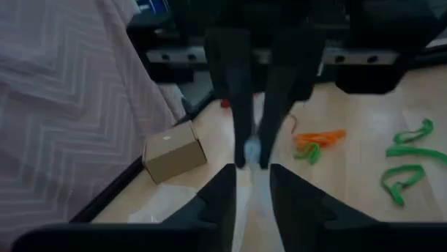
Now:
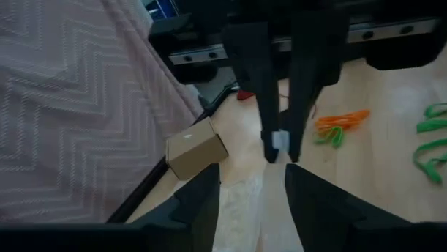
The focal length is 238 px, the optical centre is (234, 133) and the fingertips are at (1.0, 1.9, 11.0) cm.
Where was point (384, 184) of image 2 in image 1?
[354, 202]
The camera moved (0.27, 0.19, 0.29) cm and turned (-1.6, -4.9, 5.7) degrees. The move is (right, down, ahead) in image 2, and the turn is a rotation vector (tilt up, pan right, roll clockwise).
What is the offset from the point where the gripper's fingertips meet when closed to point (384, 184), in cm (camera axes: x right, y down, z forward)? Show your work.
In image 1: (354, 202)
Lens distortion: small
With the camera's turn undone = (354, 202) rotated by (1.6, 4.9, -5.7) degrees = (386, 184)
Parallax in x = 386 − 384 = 2 px, too small to triangulate
Estimated depth ≈ 25.6 cm
Right of the camera ≈ 16.4 cm
Down from the camera ≈ 5.6 cm
Offset = (right, down, depth) − fingertips = (16.4, 5.6, 25.6) − (1.0, 1.9, 11.0) = (15.4, 3.7, 14.6) cm
Between the fingers? no
